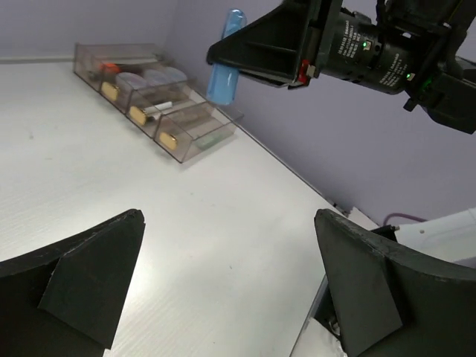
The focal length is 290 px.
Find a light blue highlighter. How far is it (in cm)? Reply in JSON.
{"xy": [224, 79], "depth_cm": 26.5}
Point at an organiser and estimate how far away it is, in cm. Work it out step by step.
Position in the image: (187, 122)
Edges: (187, 107), (209, 147)
Apparent size = √((209 - 187)² + (147 - 107)²) = 46 px
Actual size ≈ 9.9 cm
Distance from the camera = focal length · actual size / apparent size = 290 · 9.9 / 46 = 62.4 cm
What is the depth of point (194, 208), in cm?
50.6
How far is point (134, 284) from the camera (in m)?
0.37
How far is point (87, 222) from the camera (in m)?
0.40
